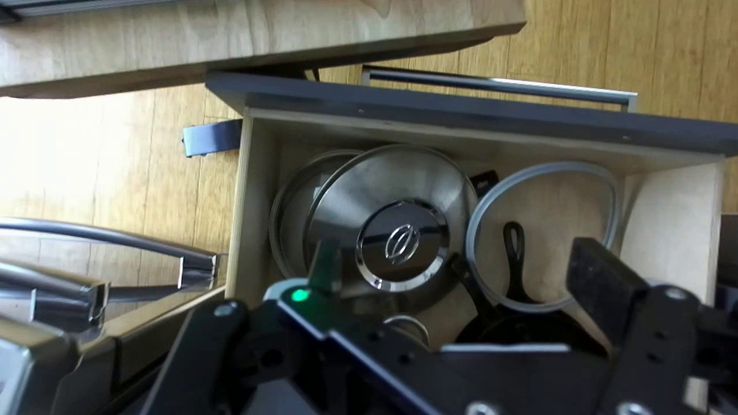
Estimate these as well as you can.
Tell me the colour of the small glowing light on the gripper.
Bright green
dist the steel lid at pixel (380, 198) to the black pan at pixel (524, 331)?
About 31.4 cm.
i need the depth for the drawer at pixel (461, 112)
That's 46.0 cm.
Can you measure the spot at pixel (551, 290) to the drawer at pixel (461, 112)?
Best guess: 44.3 cm.
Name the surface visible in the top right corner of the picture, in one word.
Floor
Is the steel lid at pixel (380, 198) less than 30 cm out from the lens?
No.
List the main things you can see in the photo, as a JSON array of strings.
["drawer", "metal lid", "glass lid", "black pan", "bar handle", "wooden floor", "robot gripper"]
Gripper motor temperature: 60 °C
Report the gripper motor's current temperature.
60 °C
